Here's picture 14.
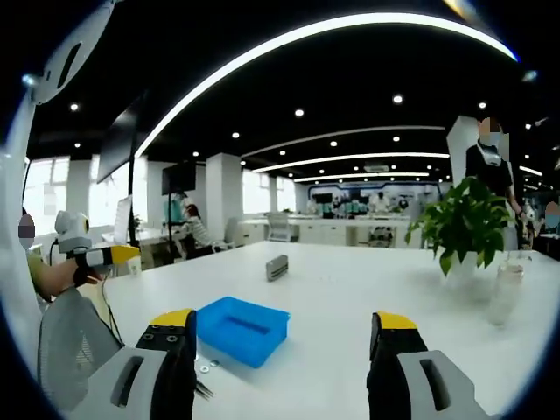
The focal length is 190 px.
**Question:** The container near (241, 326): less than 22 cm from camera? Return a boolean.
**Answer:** False

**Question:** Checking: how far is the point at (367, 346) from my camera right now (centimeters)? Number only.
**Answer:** 25.7

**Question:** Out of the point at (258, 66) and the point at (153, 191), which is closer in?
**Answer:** point at (258, 66)

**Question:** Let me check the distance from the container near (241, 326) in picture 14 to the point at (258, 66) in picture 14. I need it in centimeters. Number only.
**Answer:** 257.4

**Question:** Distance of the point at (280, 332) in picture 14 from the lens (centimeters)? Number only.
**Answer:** 28.5

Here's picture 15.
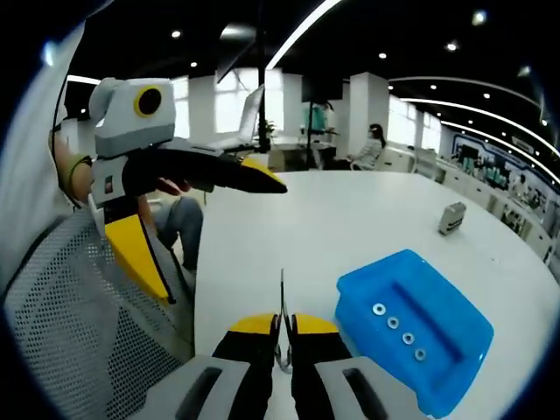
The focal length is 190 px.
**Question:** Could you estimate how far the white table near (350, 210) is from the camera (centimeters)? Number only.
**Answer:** 40.3

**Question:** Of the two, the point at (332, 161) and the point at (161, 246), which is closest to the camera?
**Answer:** point at (161, 246)

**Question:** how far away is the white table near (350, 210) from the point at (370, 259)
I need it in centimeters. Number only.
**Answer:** 17.1

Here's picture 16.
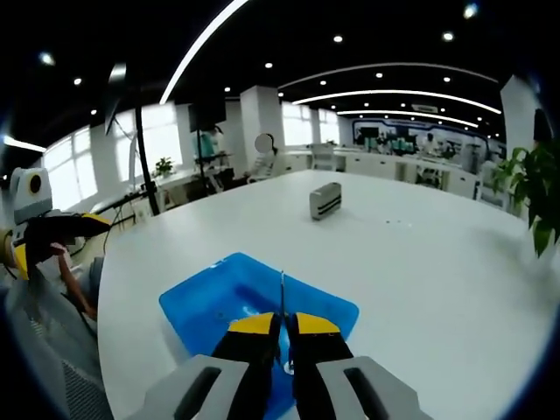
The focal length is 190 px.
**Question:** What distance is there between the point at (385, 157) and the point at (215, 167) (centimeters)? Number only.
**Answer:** 229.6

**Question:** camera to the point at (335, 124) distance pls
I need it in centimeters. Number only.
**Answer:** 581.9

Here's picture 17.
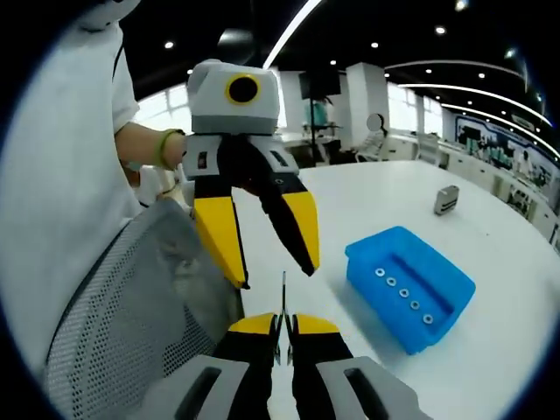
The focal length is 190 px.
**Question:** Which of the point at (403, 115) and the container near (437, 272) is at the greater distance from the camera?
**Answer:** point at (403, 115)

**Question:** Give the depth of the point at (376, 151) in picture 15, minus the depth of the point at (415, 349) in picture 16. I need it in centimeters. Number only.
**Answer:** 168.6

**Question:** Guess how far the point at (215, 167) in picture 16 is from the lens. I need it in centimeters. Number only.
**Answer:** 209.8

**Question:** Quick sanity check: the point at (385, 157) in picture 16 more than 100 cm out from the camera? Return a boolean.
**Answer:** True

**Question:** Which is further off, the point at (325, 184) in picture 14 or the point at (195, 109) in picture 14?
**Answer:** point at (325, 184) in picture 14

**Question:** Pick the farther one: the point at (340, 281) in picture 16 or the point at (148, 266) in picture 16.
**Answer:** point at (148, 266) in picture 16

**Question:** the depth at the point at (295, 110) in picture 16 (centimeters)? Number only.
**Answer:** 494.2

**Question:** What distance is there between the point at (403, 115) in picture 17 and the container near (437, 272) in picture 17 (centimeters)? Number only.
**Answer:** 579.1

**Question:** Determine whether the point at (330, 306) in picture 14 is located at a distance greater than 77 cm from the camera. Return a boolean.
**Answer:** False

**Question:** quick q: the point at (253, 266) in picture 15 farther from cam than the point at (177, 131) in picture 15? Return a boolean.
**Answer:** False

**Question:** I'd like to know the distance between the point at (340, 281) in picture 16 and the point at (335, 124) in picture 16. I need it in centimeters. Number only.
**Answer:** 694.6

